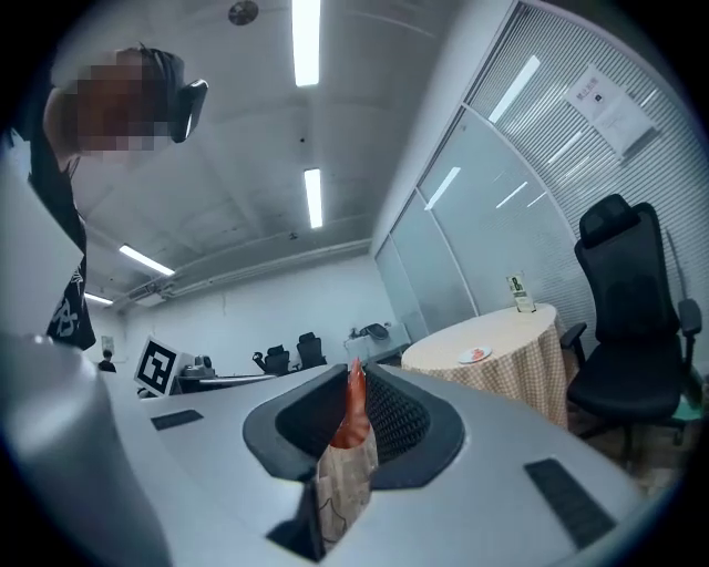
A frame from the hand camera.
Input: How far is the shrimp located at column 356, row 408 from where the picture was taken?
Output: Approximately 0.10 m.
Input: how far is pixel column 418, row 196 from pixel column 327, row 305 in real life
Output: My estimate is 2.75 m.
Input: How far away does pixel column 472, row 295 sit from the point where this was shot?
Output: It's 1.54 m away.
